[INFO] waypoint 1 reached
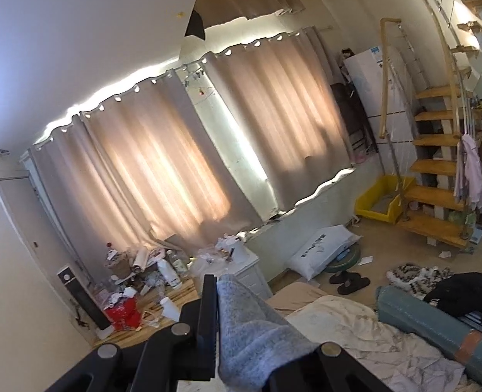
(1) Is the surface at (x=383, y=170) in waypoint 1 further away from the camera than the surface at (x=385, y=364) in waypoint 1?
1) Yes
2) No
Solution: 1
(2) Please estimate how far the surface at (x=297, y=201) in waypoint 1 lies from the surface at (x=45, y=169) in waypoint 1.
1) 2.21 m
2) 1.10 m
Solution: 1
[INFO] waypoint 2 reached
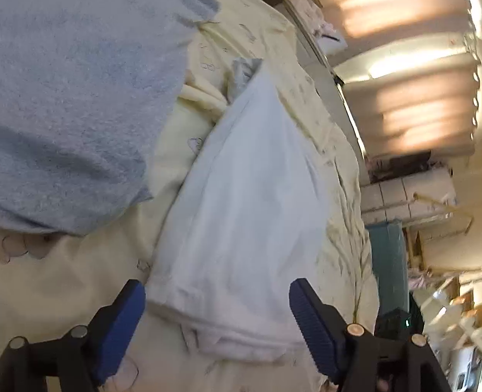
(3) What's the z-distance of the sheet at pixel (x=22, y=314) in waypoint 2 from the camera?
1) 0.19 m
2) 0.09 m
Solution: 2
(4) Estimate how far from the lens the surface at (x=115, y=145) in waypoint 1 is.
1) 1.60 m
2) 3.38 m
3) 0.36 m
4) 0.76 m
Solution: 1
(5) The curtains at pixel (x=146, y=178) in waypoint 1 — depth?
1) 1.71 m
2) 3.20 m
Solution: 1
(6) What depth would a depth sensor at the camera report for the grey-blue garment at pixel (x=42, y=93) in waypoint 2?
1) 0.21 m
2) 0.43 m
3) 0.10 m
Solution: 3
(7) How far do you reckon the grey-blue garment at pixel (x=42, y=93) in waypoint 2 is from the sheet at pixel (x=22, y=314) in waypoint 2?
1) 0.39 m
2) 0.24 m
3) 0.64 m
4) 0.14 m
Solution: 4
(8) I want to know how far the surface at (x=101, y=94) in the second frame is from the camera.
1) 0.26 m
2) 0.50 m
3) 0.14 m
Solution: 3
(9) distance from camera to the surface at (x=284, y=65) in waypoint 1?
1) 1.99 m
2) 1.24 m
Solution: 1
